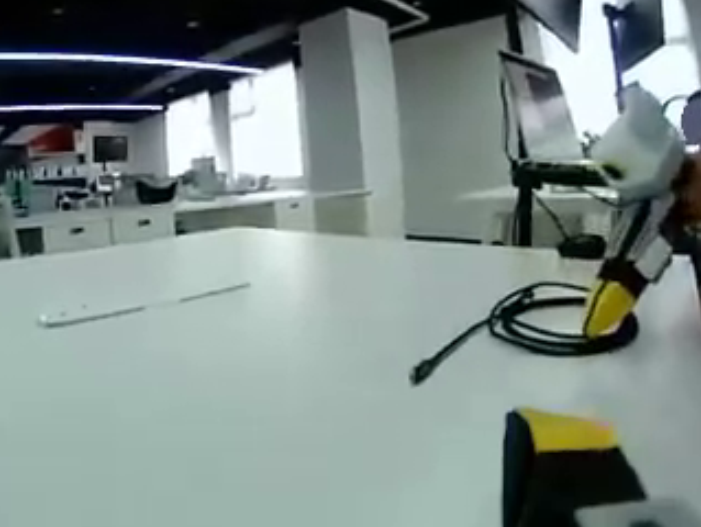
The distance between the lens and the stand at (524, 211) is 104.2 centimeters.
Comparing how far the white table at (181, 409) and pixel (594, 55) are from the camera, the farther is pixel (594, 55).
The front-to-back separation from the thin flat strip at (88, 312) back to pixel (451, 77) is 458.6 centimeters.
The actual distance between the thin flat strip at (88, 312) and the white table at (181, 409) is close to 28.0 centimeters.
Pixel (510, 290) appears at a camera distance of 56.0 centimeters.
